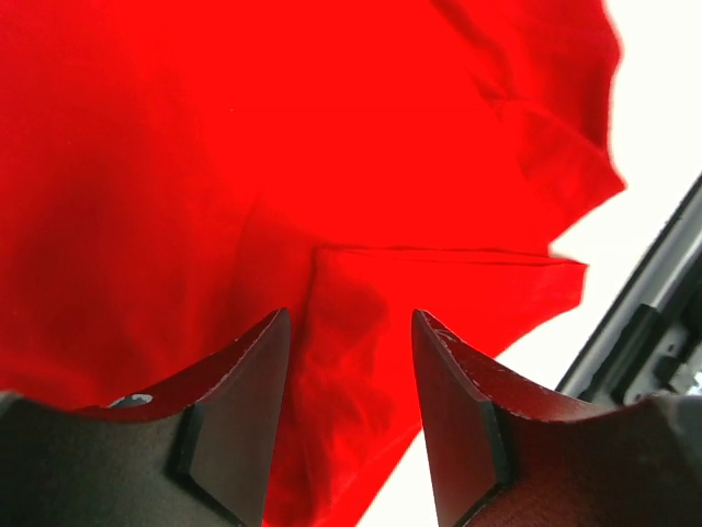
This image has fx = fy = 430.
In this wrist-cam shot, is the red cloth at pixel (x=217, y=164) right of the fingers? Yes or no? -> no
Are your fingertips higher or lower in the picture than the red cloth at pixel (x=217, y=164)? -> lower
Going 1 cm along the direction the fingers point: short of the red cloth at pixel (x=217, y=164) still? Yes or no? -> yes
